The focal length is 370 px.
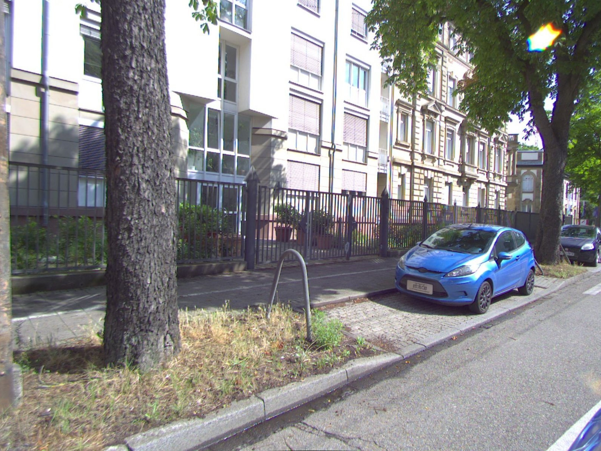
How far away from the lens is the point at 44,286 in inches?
244

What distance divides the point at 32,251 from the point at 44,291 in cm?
95

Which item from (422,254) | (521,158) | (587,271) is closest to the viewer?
(422,254)

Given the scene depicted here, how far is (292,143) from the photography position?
17514 millimetres

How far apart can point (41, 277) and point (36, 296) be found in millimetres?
409

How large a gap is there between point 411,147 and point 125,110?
22.9 meters

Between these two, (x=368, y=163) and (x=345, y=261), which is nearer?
(x=345, y=261)

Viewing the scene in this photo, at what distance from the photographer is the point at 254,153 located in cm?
1642

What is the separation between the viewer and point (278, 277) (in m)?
8.03

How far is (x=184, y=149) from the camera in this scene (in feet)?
46.6

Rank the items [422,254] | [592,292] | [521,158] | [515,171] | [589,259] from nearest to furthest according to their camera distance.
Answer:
[422,254] → [592,292] → [589,259] → [515,171] → [521,158]

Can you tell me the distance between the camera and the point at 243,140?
18.1m

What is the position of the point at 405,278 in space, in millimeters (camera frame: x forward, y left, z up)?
(6684, -1895, -916)

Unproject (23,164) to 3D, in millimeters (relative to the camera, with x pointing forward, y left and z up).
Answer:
(6069, 4383, 936)

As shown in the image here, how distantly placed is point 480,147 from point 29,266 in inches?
1271

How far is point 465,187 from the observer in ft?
98.9

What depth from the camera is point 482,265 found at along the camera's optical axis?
6.27 m

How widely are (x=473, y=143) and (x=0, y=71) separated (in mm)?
32206

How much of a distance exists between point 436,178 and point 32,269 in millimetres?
24284

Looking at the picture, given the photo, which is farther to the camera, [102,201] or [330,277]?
[102,201]

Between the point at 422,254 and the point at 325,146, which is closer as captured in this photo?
the point at 422,254

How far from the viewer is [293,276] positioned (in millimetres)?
8219

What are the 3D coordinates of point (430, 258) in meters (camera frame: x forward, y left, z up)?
(6.60, -2.32, -0.56)
